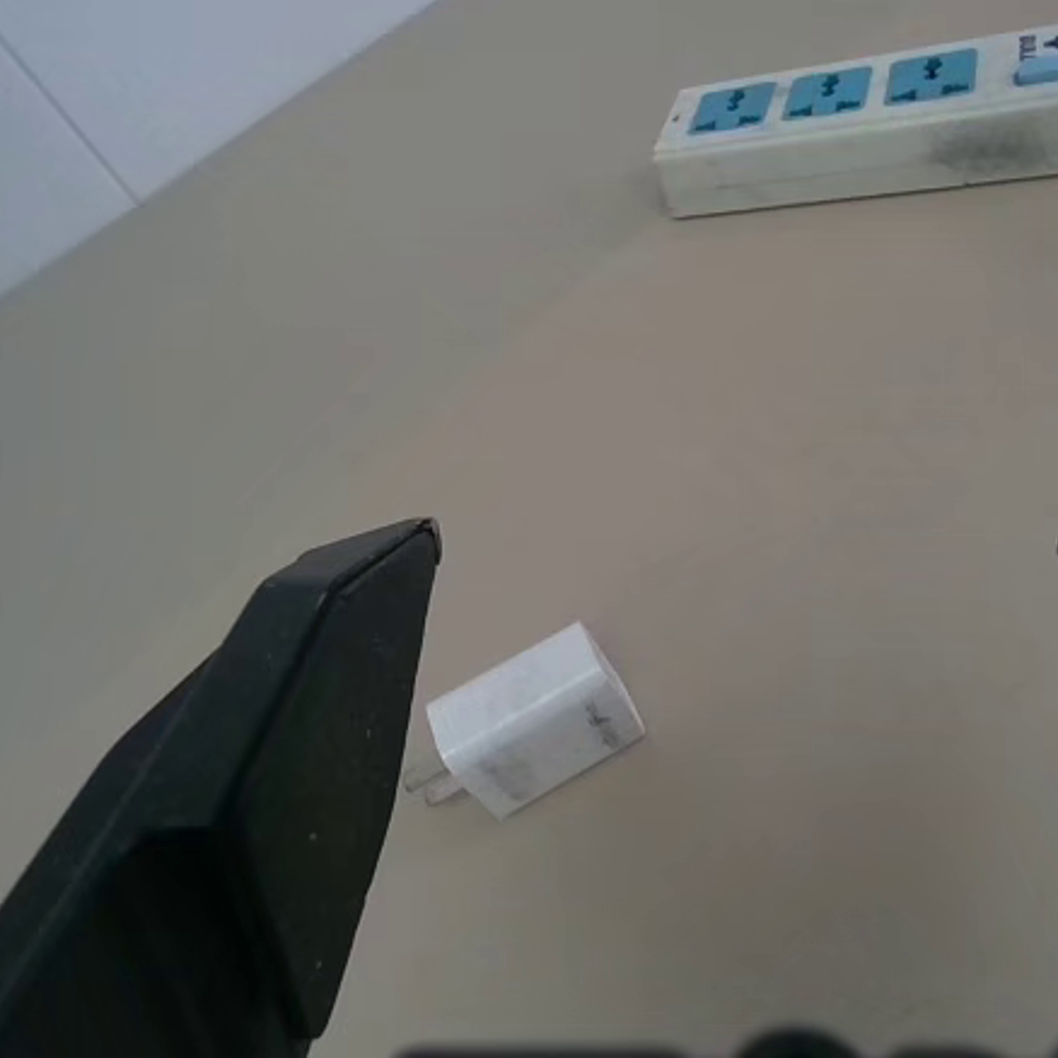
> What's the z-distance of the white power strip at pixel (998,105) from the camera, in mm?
Roughly 334 millimeters.
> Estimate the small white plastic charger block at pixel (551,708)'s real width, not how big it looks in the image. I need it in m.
Roughly 0.046 meters.
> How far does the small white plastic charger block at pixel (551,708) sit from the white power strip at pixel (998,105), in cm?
Roughly 26.1 centimeters.
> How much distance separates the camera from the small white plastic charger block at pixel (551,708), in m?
Roughly 0.227 meters.
